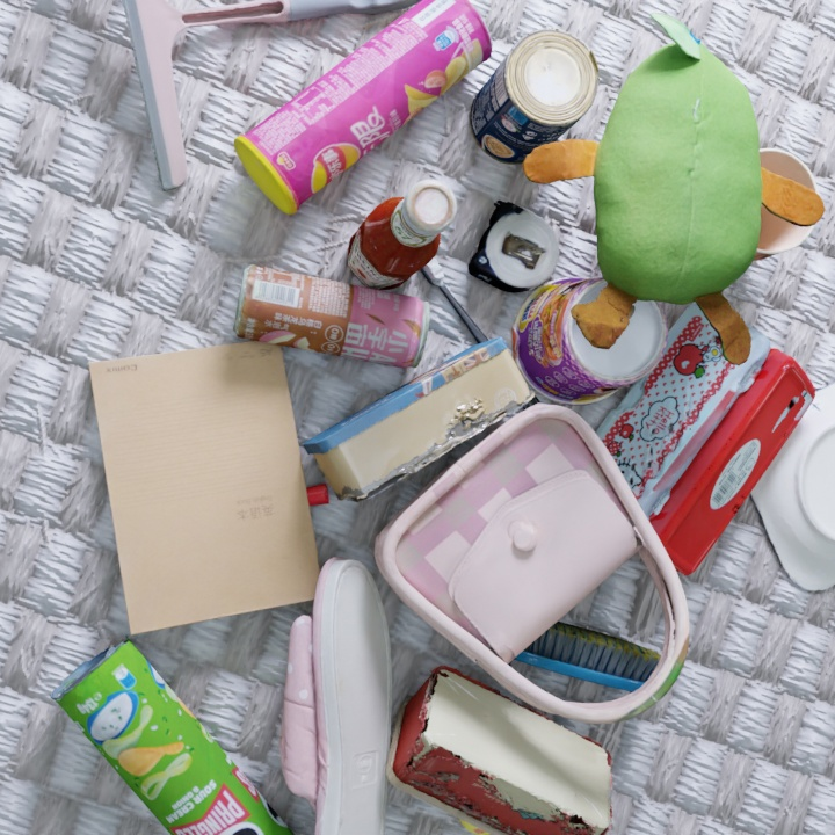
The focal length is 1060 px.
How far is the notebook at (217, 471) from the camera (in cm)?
82.4
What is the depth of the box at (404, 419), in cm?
82.6
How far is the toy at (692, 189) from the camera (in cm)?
77.9
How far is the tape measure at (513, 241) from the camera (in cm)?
87.6
